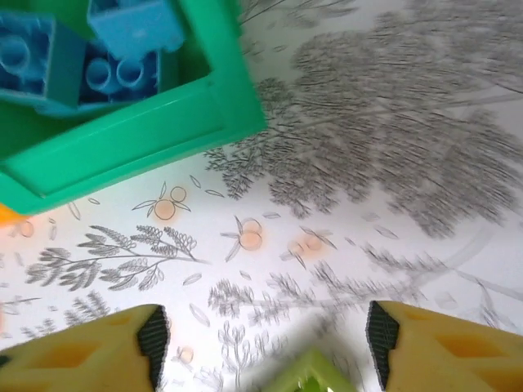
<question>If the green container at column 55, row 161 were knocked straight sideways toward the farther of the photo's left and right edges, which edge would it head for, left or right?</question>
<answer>right</answer>
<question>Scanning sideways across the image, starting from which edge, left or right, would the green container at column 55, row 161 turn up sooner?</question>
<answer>left</answer>
